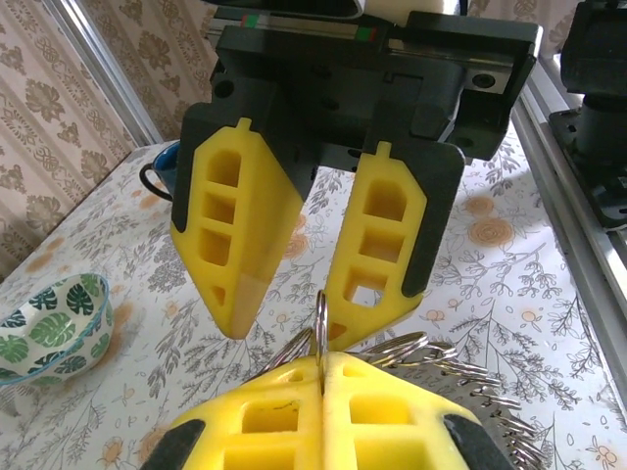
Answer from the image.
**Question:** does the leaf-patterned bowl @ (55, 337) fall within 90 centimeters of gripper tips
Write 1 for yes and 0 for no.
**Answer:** 1

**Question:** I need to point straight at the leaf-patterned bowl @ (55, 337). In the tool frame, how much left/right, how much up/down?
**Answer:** left: 27.6 centimeters, down: 19.6 centimeters

